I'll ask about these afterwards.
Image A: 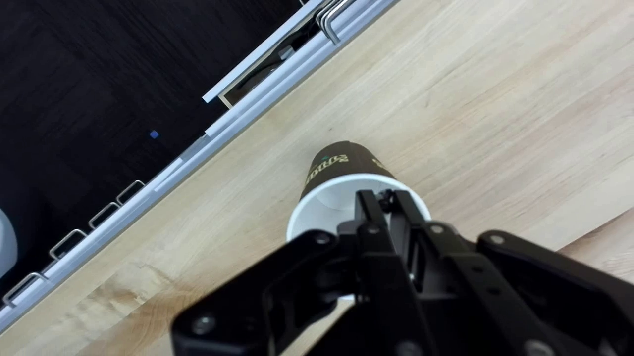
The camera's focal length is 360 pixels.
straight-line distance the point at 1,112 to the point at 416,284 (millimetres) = 1496
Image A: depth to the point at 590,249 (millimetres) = 355
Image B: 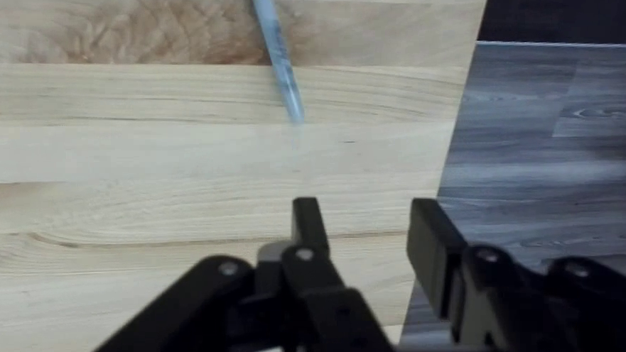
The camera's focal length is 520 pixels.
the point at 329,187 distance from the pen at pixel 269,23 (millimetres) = 137
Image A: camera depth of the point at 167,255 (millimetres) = 345
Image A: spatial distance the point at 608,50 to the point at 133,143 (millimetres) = 1270
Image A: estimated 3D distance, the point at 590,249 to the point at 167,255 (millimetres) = 408
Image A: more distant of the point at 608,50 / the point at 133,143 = point at 133,143
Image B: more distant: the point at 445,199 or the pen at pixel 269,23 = point at 445,199
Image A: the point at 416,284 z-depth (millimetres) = 132
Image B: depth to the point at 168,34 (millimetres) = 322
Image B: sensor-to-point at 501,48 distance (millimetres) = 1362
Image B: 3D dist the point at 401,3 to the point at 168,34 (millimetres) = 153
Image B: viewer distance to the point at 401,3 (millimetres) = 348
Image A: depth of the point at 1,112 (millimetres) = 1164
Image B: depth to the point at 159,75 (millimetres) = 333
